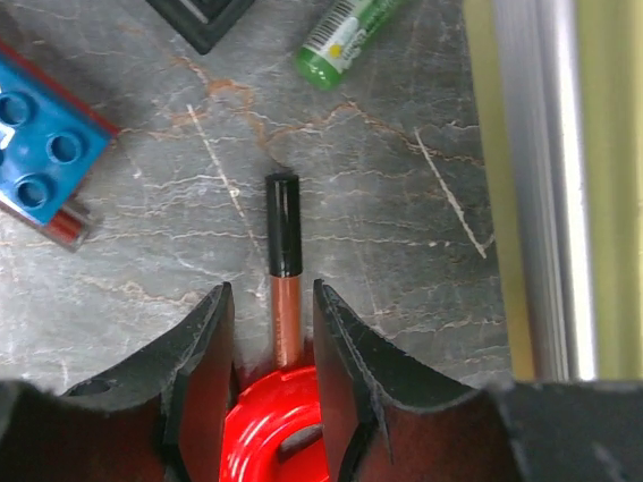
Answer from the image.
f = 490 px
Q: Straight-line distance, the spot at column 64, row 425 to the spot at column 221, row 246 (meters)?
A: Roughly 0.154 m.
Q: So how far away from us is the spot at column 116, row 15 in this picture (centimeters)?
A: Roughly 15.7 cm.
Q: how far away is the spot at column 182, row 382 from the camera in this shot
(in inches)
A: Roughly 2.9 in.
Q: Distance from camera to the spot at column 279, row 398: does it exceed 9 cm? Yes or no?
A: Yes.
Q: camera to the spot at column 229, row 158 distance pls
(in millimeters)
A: Roughly 182 mm.
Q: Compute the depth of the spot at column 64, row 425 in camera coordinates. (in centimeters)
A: Roughly 3.9 cm.
